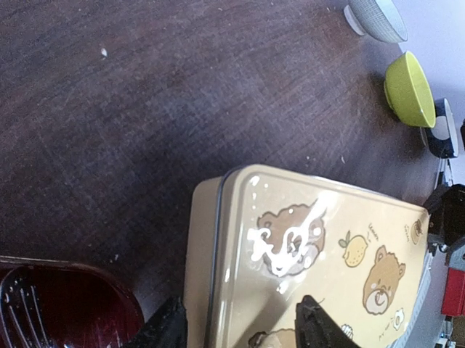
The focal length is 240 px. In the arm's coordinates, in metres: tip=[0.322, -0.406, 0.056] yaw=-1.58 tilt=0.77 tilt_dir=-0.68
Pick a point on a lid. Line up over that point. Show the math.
Lid: at (299, 235)
Going straight down, the gripper lands at: (241, 307)
Gap right in the picture ≈ 0.023 m
Gap up in the picture ≈ 0.030 m
Picture right, in the arm's axes = (cos(yaw), sin(yaw)) = (cos(-1.58), sin(-1.58)) = (-0.009, -1.000)
Picture up, in the arm's axes = (-sin(yaw), cos(yaw)) = (1.000, -0.009)
Move = gap right × picture right + gap up × picture up = 0.023 × (-0.009, -1.000) + 0.030 × (1.000, -0.009) = (0.030, -0.023) m
Target = tip + move = (0.322, -0.406) + (0.030, -0.023) = (0.352, -0.429) m
Distance to move = √(0.030² + (-0.023)²) = 0.038 m
Lined up to begin with (within 0.02 m)? 0.038 ≥ 0.02, so no
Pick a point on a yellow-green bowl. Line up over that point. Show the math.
Yellow-green bowl: at (407, 90)
Going straight down, the gripper lands at: (241, 307)
Gap right in the picture ≈ 0.239 m
Gap up in the picture ≈ 0.185 m
Picture right, in the arm's axes = (cos(yaw), sin(yaw)) = (cos(-1.58), sin(-1.58)) = (-0.009, -1.000)
Picture up, in the arm's axes = (-sin(yaw), cos(yaw)) = (1.000, -0.009)
Move = gap right × picture right + gap up × picture up = 0.239 × (-0.009, -1.000) + 0.185 × (1.000, -0.009) = (0.183, -0.241) m
Target = tip + move = (0.322, -0.406) + (0.183, -0.241) = (0.505, -0.647) m
Distance to move = √(0.183² + (-0.241)²) = 0.303 m
Lined up to begin with (within 0.02 m)? 0.303 ≥ 0.02, so no
